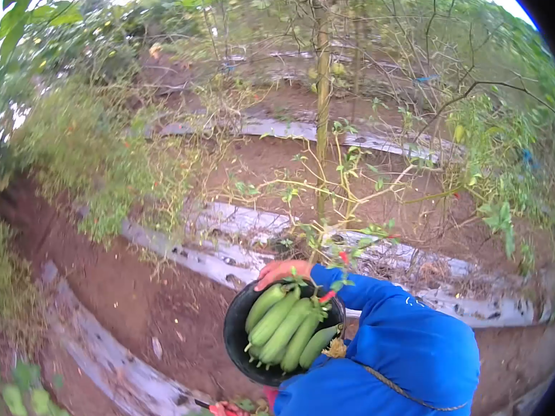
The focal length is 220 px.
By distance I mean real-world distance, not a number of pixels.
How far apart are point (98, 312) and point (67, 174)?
3.910ft

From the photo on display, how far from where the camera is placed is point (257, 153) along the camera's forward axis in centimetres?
221.1

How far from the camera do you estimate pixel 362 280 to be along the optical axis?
40.3 centimetres

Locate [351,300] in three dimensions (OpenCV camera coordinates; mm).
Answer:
(155, 186, 404)

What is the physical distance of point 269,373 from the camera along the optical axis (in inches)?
19.01

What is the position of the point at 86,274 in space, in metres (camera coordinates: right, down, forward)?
(-1.942, 0.669, 1.523)

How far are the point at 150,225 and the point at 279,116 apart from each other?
5.702 feet

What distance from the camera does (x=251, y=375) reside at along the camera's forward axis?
431mm

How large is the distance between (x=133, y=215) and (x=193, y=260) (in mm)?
786

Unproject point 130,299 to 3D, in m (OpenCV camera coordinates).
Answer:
(-1.202, 0.751, 1.389)

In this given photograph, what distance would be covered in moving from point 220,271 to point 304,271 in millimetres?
998

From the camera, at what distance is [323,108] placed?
20.82 inches

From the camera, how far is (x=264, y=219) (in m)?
1.561

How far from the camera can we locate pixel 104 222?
0.913 m

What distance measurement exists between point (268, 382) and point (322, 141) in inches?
26.52

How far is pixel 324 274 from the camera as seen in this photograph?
46.8cm

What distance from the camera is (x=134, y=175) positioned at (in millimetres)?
975
